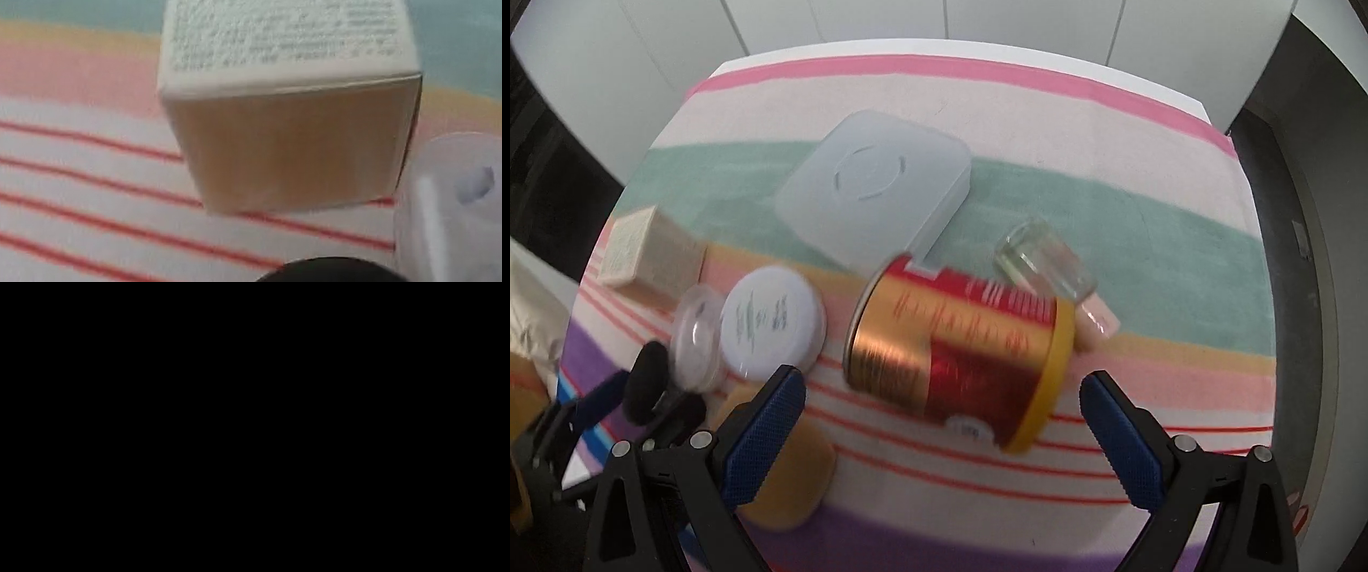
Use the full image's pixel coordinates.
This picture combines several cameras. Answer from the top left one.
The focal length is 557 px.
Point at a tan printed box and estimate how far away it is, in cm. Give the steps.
Position in the image: (294, 77)
Opposite edges: (158, 85), (422, 73)
Size in the image = √((422 - 158)² + (85 - 73)²) = 264 px
Actual size ≈ 5.0 cm
Depth = focal length · actual size / size in the image = 557 · 5.0 / 264 = 10.5 cm
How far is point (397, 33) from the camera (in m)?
0.104
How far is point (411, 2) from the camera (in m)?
0.180
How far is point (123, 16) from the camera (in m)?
0.175
